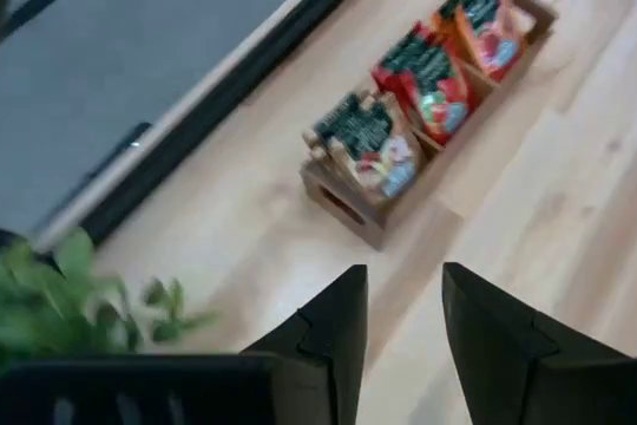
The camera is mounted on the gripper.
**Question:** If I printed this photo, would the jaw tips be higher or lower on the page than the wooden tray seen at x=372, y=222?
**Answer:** Lower.

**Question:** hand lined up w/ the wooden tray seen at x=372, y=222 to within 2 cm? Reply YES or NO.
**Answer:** NO.

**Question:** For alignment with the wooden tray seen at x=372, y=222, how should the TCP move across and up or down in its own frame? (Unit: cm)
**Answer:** 1.1 to the left, 4.1 down

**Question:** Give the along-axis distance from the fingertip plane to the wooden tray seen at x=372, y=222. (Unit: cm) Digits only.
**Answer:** 15.8

